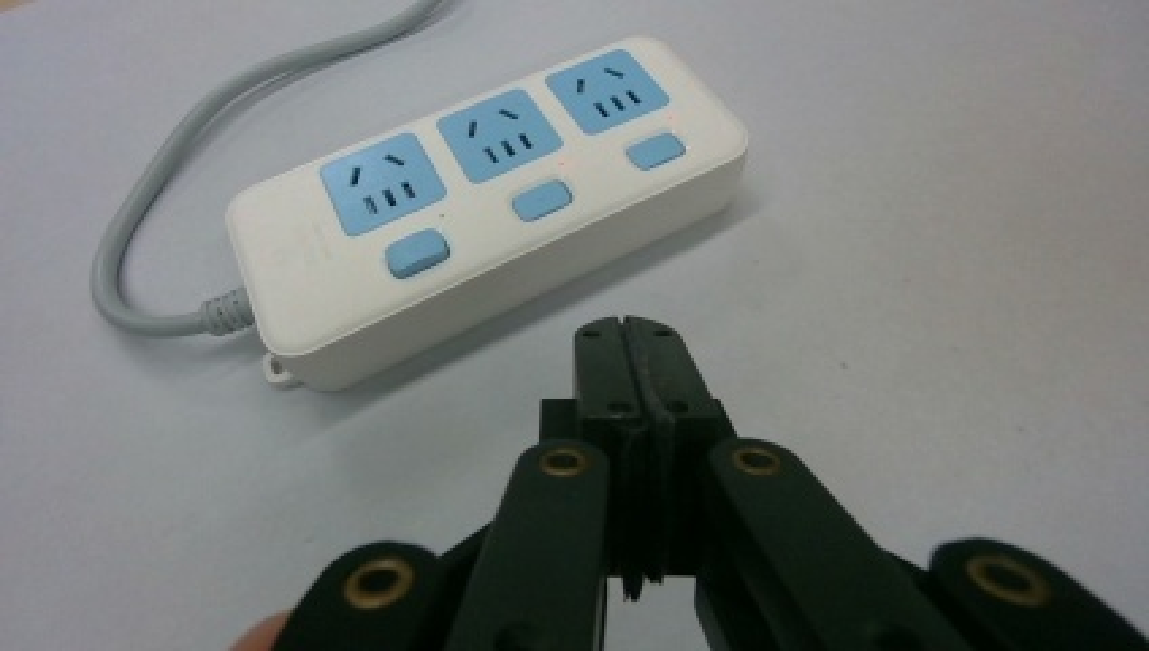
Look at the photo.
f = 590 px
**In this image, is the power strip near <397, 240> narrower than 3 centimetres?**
no

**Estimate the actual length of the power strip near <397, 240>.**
16.5 centimetres

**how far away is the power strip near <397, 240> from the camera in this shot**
18.0 centimetres

